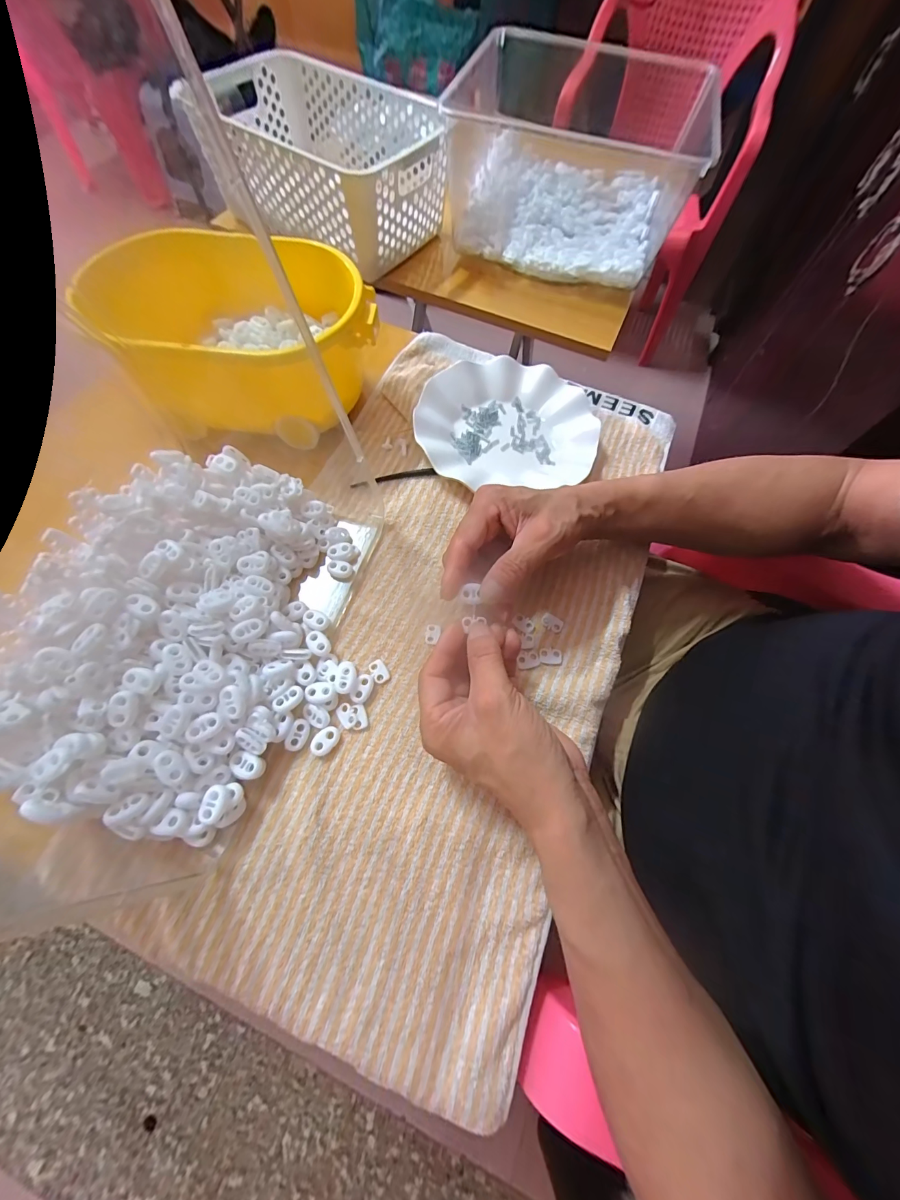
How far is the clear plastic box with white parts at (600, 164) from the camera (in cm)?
52.3
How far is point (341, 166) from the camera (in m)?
0.46
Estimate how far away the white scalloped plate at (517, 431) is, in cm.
40.6
